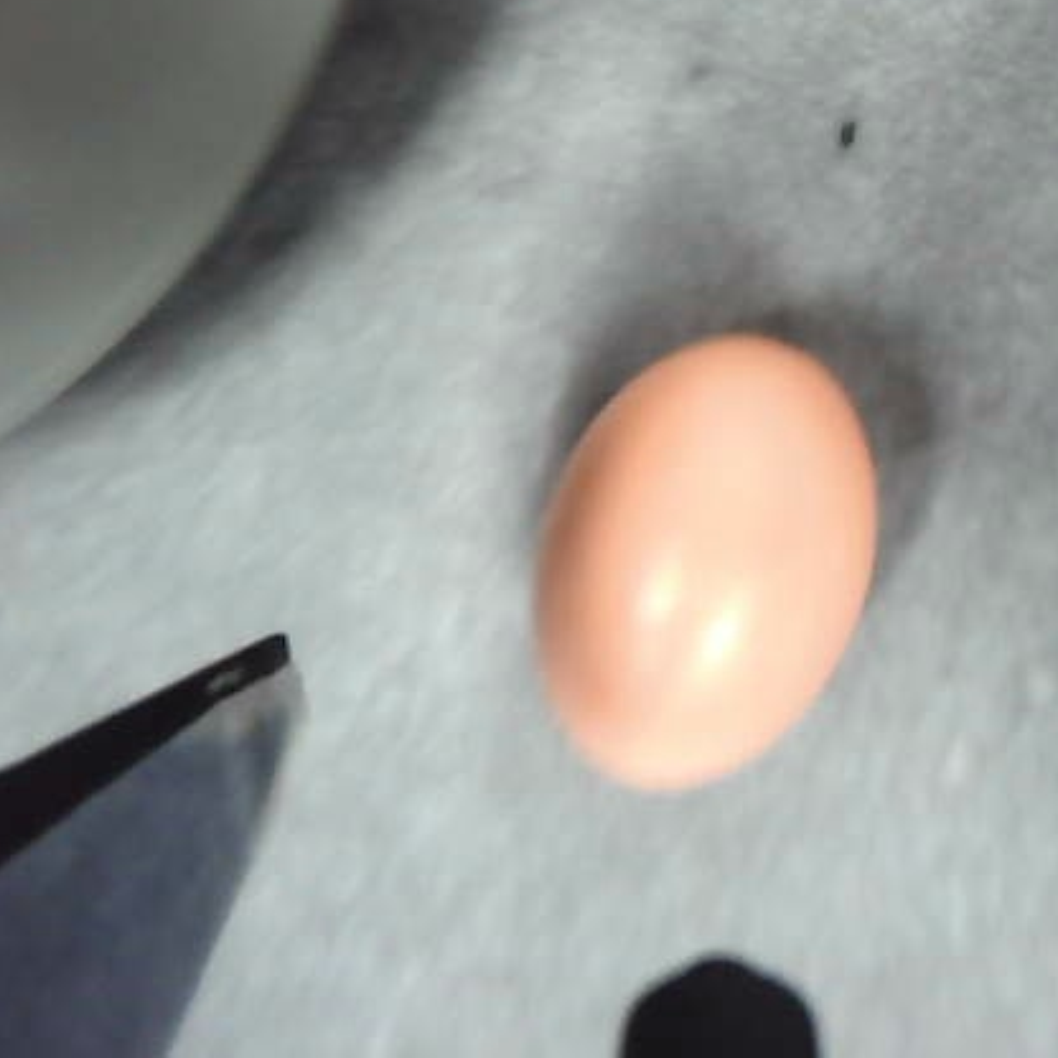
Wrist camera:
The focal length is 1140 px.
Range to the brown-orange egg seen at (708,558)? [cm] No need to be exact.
around 14 centimeters
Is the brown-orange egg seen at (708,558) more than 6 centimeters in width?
no
